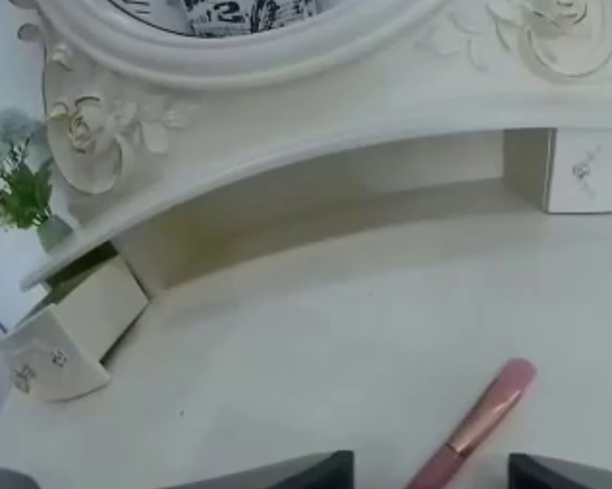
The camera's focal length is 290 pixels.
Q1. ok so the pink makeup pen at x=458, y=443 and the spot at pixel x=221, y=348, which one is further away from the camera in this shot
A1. the spot at pixel x=221, y=348

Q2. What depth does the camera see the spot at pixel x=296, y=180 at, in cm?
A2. around 33.5 cm

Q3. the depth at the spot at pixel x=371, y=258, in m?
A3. around 0.228 m

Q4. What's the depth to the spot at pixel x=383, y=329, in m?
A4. around 0.162 m

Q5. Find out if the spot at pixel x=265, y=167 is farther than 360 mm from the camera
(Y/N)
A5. N

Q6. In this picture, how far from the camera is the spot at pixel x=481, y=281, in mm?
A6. around 162 mm

